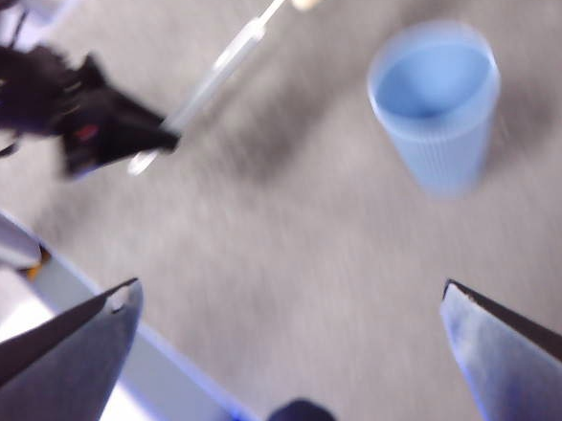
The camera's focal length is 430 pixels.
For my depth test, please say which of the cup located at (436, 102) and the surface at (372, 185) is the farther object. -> The surface at (372, 185) is further away.
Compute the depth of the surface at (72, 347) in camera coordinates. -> That's 3.7 inches.
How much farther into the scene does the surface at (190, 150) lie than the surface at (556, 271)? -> Depth difference is 8.1 inches.
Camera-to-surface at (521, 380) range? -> Around 3.7 inches.
